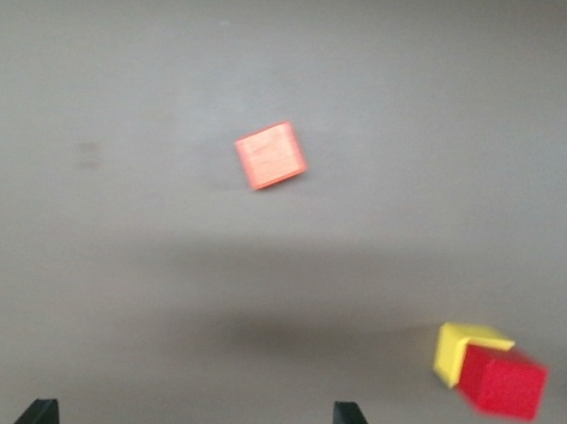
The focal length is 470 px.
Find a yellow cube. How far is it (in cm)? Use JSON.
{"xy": [456, 335], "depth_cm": 45.3}
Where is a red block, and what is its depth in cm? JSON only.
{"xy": [501, 381], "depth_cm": 38.3}
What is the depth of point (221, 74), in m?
0.462
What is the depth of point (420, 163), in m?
0.459
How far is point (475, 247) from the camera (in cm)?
46.6
